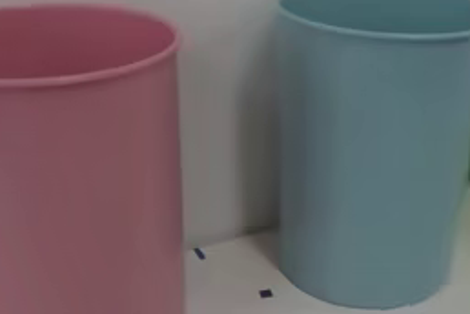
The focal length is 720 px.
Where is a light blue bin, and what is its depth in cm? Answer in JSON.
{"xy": [376, 114], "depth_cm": 49.1}
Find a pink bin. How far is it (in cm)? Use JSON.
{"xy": [57, 172], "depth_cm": 39.2}
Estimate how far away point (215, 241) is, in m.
0.661
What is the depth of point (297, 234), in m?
0.581
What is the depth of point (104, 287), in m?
0.445
